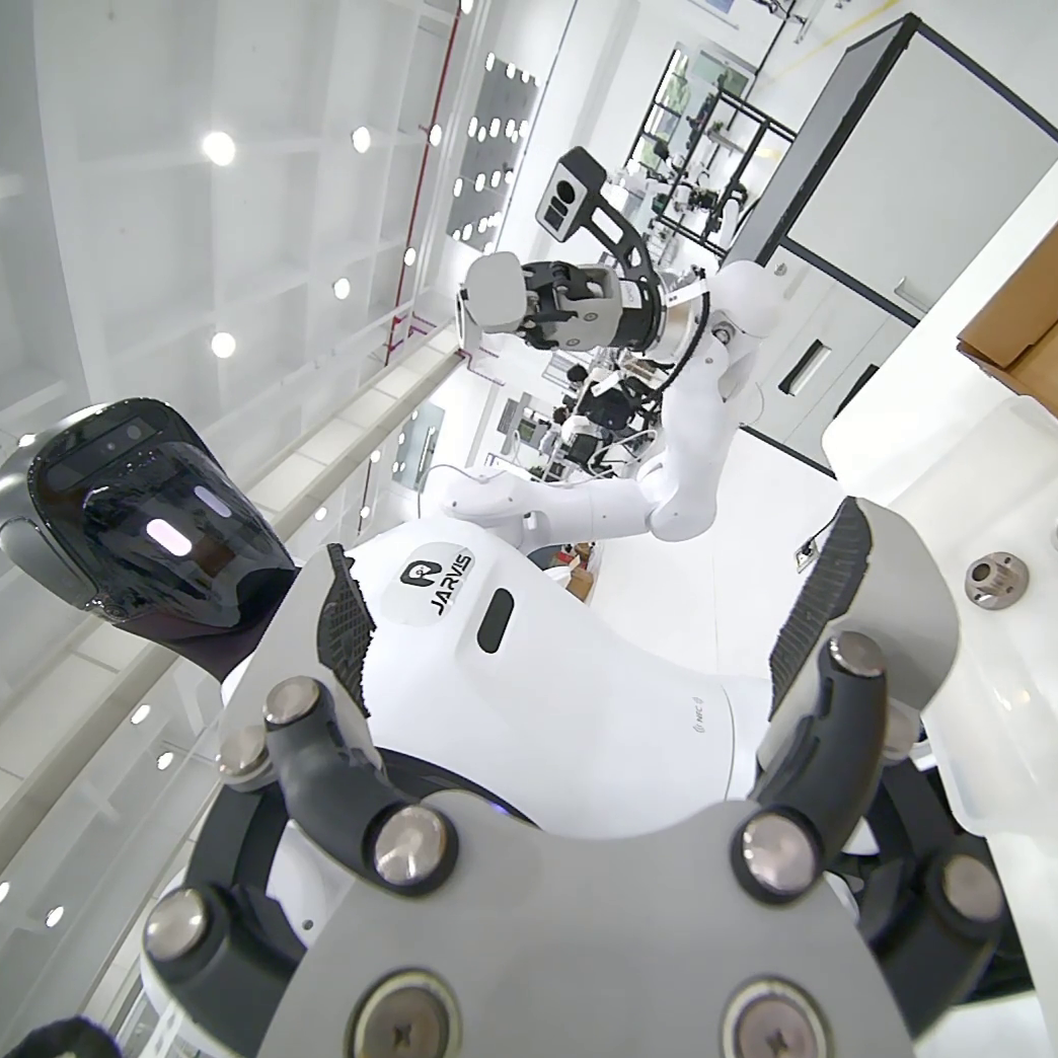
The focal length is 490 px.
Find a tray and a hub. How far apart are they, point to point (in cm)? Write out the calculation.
Tray: at (1042, 730), depth: about 35.0 cm
Hub: at (996, 584), depth: about 42.1 cm
Gap across the image: about 10.6 cm
Depth gap = 42.1 - 35.0 = 7.1 cm
Total distance = sqrt(gap across the image^2 + depth gap^2) = sqrt(10.6^2 + 7.1^2) = 12.8 cm
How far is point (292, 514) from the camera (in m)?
4.437
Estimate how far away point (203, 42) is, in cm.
283.4
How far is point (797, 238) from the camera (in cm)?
85.9
